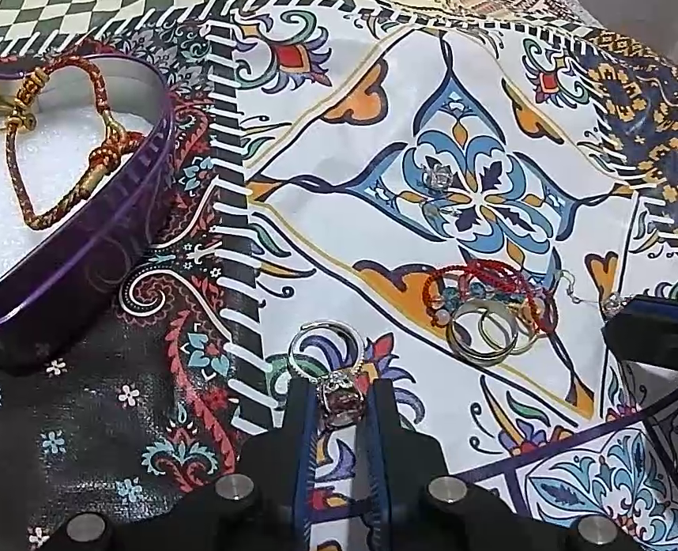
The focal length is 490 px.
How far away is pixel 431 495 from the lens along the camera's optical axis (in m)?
0.07

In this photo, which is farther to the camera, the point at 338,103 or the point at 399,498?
the point at 338,103

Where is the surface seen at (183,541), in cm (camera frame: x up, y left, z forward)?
(-4.0, 2.3, 6.3)

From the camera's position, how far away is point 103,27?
18.9 cm

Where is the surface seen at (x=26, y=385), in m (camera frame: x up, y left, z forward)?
(-0.029, 0.081, 0.105)

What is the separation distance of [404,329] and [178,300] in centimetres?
6.7

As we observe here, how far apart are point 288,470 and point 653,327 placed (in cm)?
13.3

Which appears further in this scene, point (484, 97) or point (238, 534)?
point (484, 97)

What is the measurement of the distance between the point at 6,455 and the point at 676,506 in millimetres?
201

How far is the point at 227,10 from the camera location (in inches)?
7.60

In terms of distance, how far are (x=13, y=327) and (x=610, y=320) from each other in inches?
7.47

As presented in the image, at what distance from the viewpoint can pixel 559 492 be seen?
0.396ft

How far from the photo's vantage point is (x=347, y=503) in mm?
111

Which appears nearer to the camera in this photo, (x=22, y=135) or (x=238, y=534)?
(x=238, y=534)

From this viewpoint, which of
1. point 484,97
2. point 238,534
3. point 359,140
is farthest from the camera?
point 484,97

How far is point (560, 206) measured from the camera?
0.20 meters

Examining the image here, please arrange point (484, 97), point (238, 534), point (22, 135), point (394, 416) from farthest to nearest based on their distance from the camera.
1. point (484, 97)
2. point (22, 135)
3. point (394, 416)
4. point (238, 534)

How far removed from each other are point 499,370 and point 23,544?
0.14 metres

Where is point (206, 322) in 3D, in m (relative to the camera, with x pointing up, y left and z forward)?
(-0.013, 0.036, 0.130)

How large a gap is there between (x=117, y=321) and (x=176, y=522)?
0.240ft

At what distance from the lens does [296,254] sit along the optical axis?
5.88 inches

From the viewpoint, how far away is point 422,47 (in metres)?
0.20

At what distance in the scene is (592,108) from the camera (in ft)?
0.76
